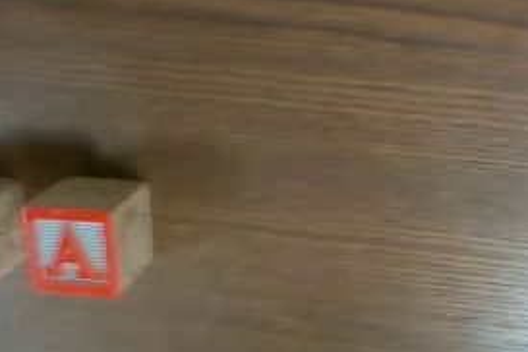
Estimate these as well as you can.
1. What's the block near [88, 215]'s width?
4.0 cm.
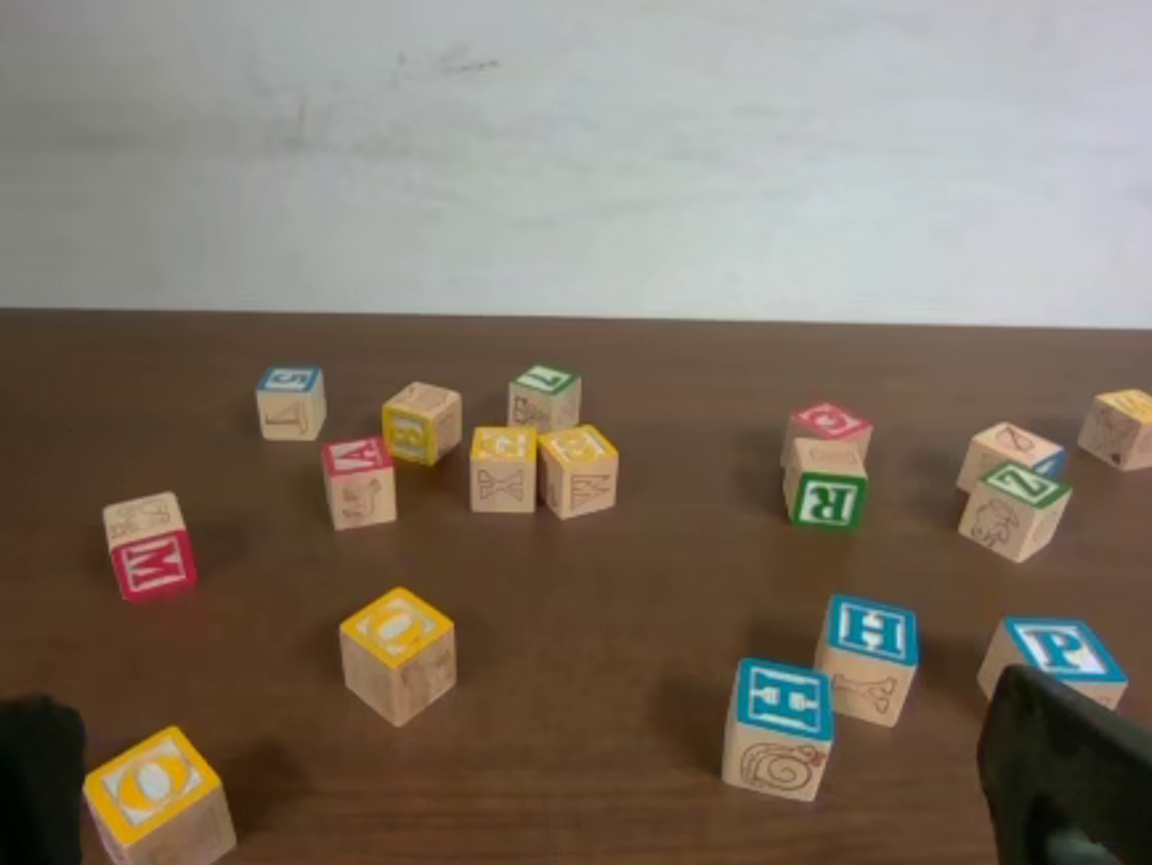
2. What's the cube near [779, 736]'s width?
3.2 cm.
